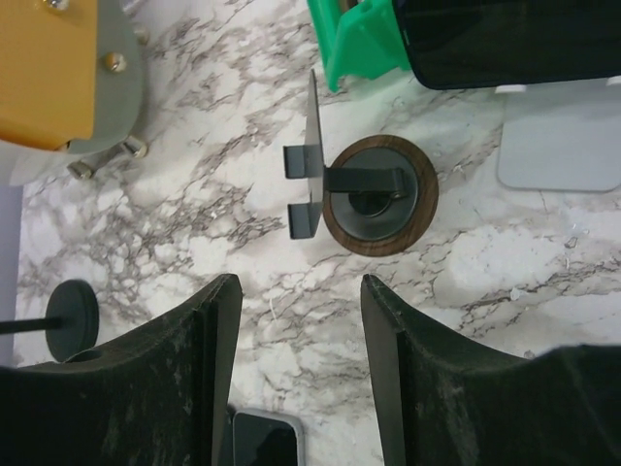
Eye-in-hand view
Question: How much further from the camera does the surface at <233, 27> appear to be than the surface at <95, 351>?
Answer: 0.323 m

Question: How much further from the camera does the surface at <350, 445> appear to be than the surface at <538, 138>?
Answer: 0.054 m

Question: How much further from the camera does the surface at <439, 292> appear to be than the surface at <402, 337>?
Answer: 0.179 m

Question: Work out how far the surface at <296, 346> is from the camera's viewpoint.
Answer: 0.321 m

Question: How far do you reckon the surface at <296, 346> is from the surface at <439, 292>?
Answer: 0.129 m

